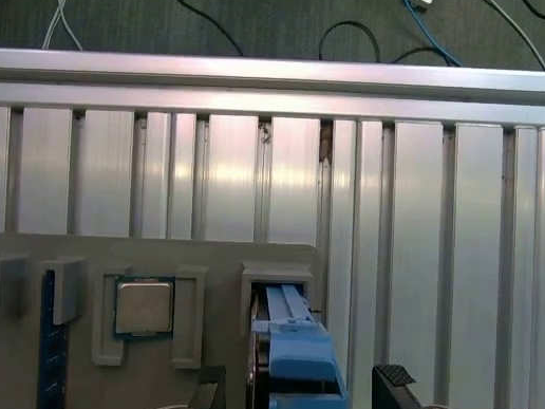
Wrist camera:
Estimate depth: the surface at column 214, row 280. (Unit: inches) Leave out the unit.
10.1

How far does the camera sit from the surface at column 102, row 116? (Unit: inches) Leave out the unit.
10.7

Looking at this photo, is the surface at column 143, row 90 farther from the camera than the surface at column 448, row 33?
no

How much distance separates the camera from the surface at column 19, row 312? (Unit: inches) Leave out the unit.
9.9

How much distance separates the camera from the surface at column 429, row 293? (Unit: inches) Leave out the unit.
10.6

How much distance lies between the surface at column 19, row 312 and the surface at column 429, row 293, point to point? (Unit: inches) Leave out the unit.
10.1

